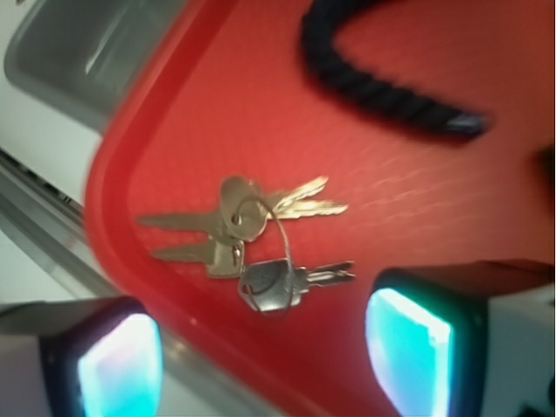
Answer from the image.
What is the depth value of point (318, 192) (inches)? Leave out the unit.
5.8
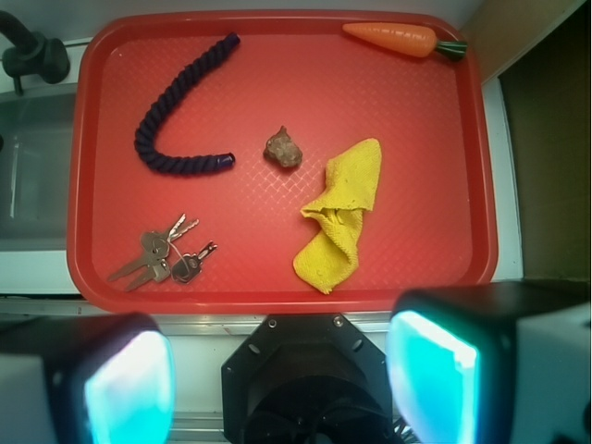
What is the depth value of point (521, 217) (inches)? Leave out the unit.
12.4
